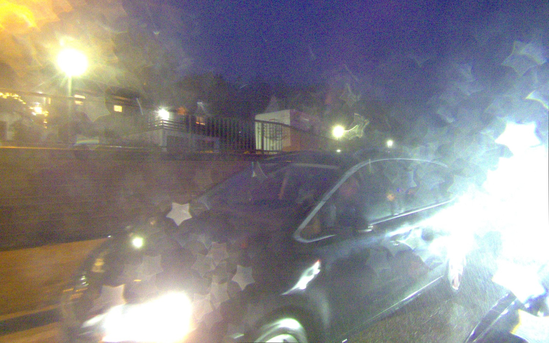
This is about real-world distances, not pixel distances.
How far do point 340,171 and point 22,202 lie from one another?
18.7 ft

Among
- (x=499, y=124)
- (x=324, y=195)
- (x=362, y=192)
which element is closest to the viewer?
(x=362, y=192)

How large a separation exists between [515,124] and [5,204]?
7187 cm

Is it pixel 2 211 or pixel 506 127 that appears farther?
pixel 506 127

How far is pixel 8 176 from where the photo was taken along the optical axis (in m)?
4.92

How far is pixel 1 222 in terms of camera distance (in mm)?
4844

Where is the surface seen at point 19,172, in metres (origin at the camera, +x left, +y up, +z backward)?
(4.44, -0.07, -5.01)

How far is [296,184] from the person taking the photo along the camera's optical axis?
385cm

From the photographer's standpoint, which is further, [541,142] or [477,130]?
[541,142]

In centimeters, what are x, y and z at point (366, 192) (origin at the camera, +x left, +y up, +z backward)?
(-102, -25, -301)

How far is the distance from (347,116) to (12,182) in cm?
6587

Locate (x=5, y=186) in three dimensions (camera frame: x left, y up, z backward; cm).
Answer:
(457, -31, -489)

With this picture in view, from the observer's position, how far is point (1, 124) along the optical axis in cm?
1502

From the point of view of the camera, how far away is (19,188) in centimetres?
499

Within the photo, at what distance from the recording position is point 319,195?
11.5 feet

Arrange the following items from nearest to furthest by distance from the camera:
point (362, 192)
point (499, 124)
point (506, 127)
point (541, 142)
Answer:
point (362, 192)
point (499, 124)
point (506, 127)
point (541, 142)

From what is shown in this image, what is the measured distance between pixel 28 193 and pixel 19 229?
0.62 metres

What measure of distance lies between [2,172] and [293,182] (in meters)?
5.01

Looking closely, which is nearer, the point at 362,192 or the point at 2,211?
the point at 362,192

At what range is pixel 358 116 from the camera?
6658cm

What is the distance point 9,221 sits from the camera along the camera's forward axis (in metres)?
4.87

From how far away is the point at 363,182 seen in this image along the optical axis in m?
2.91

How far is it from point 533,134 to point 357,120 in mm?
32075
